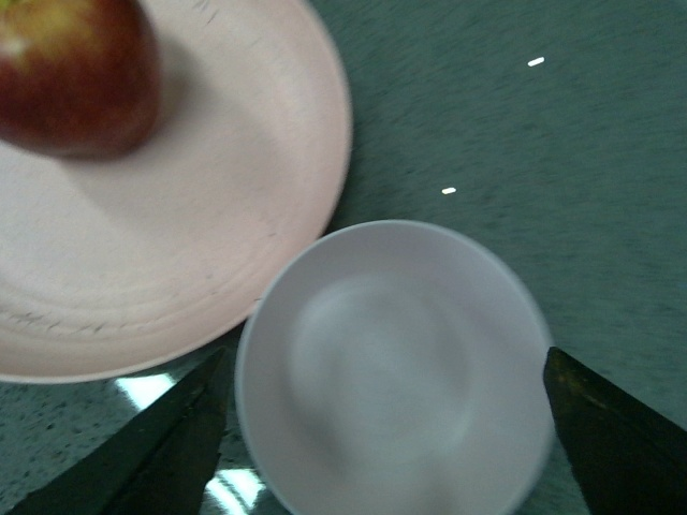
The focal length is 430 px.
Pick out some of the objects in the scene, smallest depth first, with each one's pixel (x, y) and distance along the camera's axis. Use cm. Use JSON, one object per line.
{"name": "red apple", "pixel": [78, 77], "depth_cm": 15.6}
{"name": "pink plate", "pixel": [136, 261], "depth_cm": 20.3}

